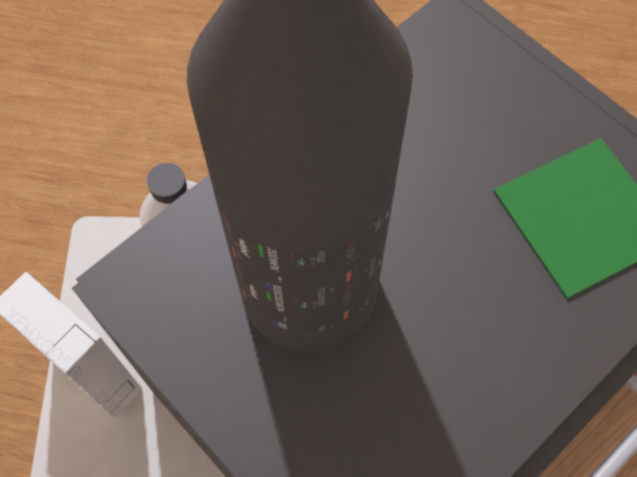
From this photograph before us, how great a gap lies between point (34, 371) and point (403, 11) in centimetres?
118.1

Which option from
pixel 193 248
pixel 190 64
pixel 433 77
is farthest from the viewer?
pixel 433 77

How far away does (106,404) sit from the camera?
73.7 cm

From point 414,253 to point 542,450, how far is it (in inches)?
5.74

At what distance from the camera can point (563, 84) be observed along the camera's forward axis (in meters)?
0.59

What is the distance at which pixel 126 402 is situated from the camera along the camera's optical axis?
0.78m

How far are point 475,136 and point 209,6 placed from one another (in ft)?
5.12

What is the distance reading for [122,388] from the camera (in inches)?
29.27

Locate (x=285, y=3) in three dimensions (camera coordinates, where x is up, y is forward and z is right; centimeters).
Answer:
(7.5, 26.2, -1.1)

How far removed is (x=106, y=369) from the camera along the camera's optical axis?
687 mm

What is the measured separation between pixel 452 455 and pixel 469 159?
0.20 meters

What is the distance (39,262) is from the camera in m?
1.73

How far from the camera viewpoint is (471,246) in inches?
21.37

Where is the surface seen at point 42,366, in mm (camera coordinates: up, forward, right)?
(-255, 1639, -550)

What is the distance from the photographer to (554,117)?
1.915 feet

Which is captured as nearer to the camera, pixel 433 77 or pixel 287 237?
pixel 287 237

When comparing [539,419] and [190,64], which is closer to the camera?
[190,64]
